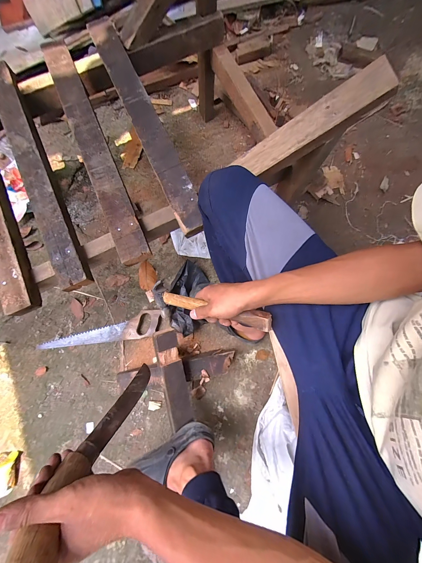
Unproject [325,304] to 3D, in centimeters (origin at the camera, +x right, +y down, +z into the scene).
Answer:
(18.5, 3.7, 37.1)

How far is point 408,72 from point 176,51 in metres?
1.138

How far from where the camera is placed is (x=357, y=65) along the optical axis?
1.017 meters

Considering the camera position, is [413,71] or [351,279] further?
[413,71]

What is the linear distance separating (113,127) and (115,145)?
7.5 cm

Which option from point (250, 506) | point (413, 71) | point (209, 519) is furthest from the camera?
point (413, 71)

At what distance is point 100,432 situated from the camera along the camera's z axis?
0.324m

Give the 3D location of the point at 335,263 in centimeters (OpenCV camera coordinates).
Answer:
(18.8, -2.6, 34.8)

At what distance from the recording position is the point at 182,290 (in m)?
0.733

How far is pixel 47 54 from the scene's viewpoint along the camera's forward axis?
559mm

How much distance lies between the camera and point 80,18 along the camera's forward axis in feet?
2.678

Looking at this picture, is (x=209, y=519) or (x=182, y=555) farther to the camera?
(x=209, y=519)

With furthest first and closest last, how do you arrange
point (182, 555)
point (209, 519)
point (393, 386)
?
point (393, 386) > point (209, 519) > point (182, 555)

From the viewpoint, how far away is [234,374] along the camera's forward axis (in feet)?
2.493

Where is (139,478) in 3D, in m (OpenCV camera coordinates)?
(-0.079, 0.218, 0.255)

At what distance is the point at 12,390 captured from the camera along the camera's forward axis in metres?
0.752

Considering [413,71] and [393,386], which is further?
[413,71]

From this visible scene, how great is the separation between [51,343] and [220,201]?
0.752 meters

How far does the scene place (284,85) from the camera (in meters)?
0.956

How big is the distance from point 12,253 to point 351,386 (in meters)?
0.704

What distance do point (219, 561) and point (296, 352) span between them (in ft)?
0.833

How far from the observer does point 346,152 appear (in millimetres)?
919

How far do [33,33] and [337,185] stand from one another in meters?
1.278
